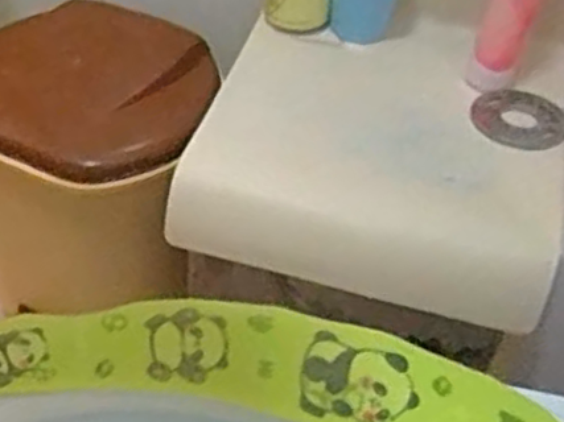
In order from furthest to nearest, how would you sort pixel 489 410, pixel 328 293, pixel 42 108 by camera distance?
pixel 42 108 > pixel 328 293 > pixel 489 410

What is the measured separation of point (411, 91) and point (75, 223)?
352 millimetres

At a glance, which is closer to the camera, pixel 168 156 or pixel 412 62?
pixel 168 156

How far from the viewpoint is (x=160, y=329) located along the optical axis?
1.665 ft

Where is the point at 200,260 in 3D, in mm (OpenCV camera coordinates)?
(-74, 44, 748)

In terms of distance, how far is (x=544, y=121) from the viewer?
790 mm

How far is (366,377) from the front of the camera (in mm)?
498

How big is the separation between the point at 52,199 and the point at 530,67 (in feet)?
1.61

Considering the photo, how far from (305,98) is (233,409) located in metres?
0.39

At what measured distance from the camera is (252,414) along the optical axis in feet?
1.60

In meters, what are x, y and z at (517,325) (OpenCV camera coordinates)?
(0.175, 0.088, 0.668)

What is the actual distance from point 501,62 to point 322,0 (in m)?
0.18

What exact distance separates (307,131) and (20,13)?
392 mm

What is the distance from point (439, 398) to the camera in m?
0.49

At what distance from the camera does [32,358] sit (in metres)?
0.48

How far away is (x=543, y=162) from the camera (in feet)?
2.42

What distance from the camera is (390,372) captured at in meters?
0.50

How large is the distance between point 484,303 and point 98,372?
0.31 m

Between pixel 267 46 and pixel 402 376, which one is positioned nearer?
pixel 402 376

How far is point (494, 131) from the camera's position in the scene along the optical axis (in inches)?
31.09

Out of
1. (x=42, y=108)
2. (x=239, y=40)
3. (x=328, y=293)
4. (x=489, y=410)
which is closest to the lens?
(x=489, y=410)

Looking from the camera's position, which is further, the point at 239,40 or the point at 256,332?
the point at 239,40

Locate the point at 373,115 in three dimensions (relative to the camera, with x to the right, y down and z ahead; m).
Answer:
(0.079, -0.085, 0.789)
